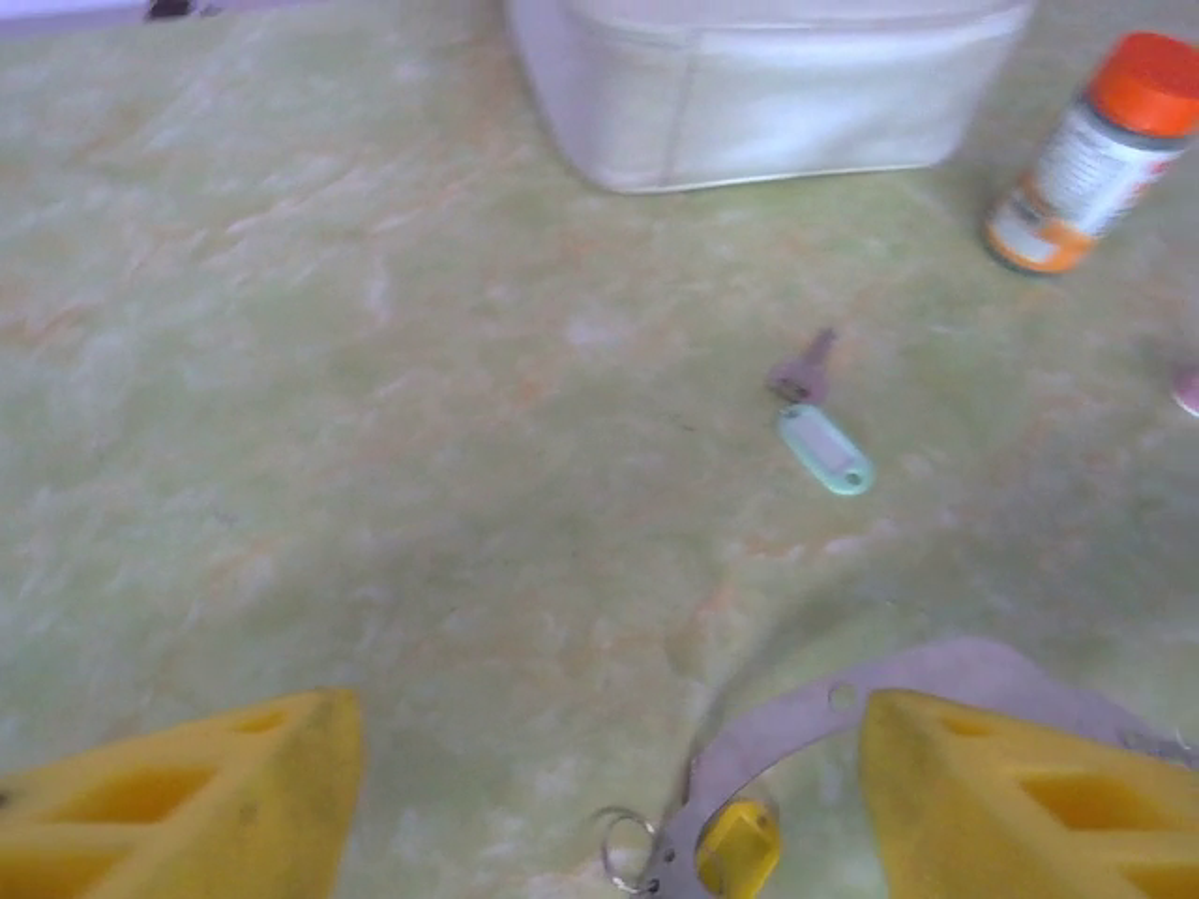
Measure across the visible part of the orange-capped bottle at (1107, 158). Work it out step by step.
Physical size ≈ 5.2 cm
Opposite edges: (1059, 122), (1147, 188)
Size in pixels = sqrt((1147 - 1059)^2 + (188 - 122)^2) = 110 px
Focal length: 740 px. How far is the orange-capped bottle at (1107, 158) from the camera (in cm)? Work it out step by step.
Depth = focal length * physical size / size in pixels = 740 * 5.2 / 110 = 35.0 cm
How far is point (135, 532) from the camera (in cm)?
27.6
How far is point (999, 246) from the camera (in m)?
0.402
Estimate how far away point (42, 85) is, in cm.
39.8
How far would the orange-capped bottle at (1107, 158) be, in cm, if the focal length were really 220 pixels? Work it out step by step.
Depth = focal length * physical size / size in pixels = 220 * 5.2 / 110 = 10.4 cm
